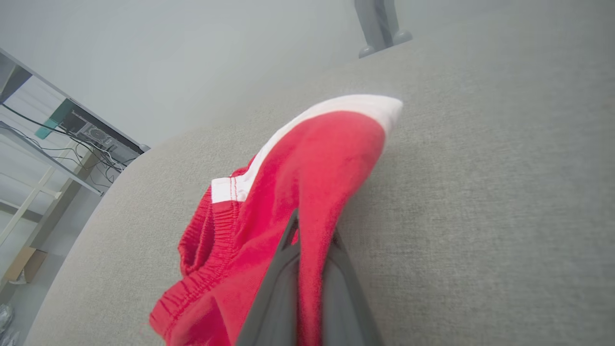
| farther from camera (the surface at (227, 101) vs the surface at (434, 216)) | The surface at (227, 101) |
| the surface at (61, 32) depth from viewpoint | 595 mm |
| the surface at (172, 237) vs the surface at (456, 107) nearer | The surface at (456, 107) |
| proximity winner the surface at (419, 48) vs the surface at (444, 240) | The surface at (444, 240) |
